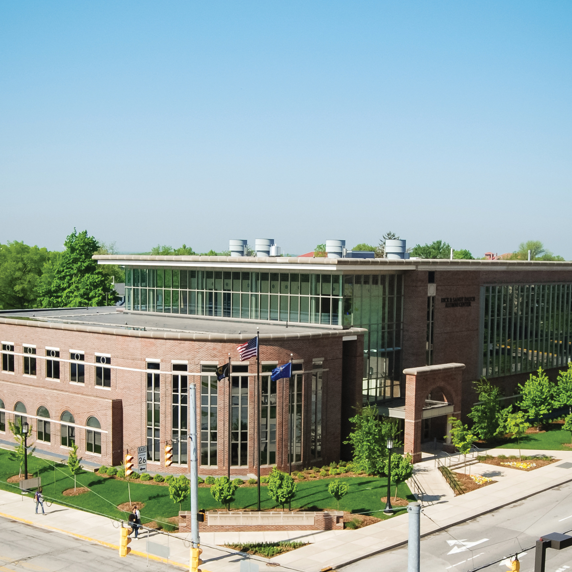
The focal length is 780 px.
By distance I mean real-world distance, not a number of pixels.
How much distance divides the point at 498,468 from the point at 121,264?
35654 millimetres

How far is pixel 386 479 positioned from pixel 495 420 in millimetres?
12553

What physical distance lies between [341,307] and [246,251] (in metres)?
21.1

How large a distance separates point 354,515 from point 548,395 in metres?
24.6

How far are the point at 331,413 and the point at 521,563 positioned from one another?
1799 cm

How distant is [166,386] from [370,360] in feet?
48.7

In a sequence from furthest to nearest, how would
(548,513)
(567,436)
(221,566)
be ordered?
(567,436) > (548,513) > (221,566)

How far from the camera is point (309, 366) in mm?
46239

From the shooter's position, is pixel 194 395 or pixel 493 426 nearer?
pixel 194 395

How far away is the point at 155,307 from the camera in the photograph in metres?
63.5

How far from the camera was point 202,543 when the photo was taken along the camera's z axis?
3381 centimetres

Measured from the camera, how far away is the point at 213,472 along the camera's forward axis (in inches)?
1739

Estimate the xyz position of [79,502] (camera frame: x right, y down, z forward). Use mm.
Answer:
(-11006, 11543, 41413)

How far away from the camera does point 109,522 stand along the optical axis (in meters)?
38.1

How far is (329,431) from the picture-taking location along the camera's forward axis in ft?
156

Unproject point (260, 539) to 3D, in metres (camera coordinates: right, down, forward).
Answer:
(-1.15, 11.40, 34.88)

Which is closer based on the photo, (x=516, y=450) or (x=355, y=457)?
(x=355, y=457)

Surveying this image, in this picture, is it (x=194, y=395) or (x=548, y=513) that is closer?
(x=194, y=395)

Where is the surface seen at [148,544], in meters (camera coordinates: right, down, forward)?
(-5.15, 9.70, 29.12)

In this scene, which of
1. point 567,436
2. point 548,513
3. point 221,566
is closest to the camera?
point 221,566

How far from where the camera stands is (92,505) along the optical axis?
4079 centimetres

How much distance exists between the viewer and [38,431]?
2088 inches

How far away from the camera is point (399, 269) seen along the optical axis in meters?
54.9
